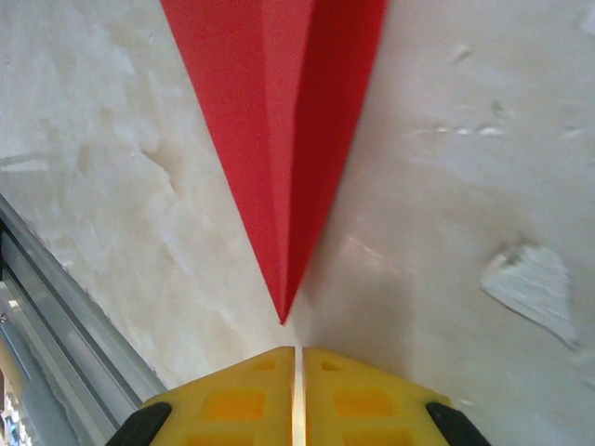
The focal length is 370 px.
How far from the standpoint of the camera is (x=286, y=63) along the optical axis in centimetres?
7.5

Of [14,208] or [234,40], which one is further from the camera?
[14,208]

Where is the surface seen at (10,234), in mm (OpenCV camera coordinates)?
(-196, 5, 247)

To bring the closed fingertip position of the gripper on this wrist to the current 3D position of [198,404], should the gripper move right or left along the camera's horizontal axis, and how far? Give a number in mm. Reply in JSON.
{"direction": "left", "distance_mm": 18}

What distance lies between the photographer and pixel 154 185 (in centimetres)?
13.0

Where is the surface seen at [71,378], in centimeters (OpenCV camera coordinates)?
(-12.9, 8.6, 20.5)

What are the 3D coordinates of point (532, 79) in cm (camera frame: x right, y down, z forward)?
(3.8, -2.4, 5.9)

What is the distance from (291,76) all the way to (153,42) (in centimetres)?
7.1

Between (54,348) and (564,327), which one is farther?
(54,348)

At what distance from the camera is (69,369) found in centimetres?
20.7

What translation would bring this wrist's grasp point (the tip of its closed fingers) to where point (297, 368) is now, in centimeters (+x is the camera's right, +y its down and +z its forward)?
(-0.1, 0.1, 0.1)

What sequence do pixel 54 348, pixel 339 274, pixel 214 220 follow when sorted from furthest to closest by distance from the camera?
pixel 54 348 > pixel 214 220 > pixel 339 274

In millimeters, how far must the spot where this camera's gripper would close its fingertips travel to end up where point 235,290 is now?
31

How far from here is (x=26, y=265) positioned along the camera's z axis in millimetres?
235

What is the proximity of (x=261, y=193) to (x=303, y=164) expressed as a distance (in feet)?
0.05

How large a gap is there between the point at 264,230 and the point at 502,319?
0.05 m

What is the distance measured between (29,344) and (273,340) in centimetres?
21.8

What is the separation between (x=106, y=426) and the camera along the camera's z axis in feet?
0.60

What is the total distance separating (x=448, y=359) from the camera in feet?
0.24

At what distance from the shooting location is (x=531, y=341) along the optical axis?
0.06 metres

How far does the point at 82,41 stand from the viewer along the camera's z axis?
0.489 feet

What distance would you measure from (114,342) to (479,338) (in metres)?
0.16

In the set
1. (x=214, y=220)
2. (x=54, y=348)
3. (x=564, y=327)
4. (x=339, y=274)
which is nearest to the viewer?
(x=564, y=327)

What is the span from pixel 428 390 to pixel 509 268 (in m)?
0.03

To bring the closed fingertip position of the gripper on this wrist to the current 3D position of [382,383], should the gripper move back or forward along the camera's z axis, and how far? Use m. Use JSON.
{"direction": "back", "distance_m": 0.022}

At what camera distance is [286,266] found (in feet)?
0.28
